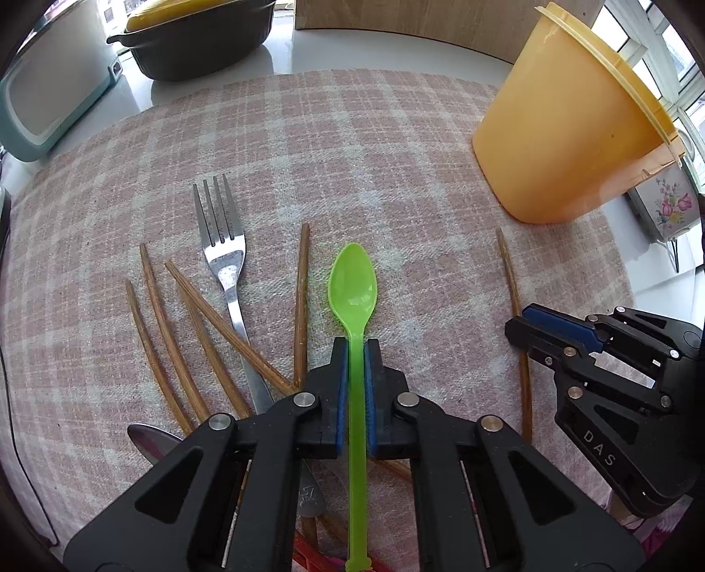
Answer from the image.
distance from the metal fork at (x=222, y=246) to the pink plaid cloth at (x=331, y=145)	95 mm
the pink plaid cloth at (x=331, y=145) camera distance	165 mm
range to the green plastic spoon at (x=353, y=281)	133 mm
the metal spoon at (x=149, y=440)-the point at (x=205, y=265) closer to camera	the metal spoon at (x=149, y=440)
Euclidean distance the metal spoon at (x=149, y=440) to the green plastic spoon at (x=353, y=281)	130 mm
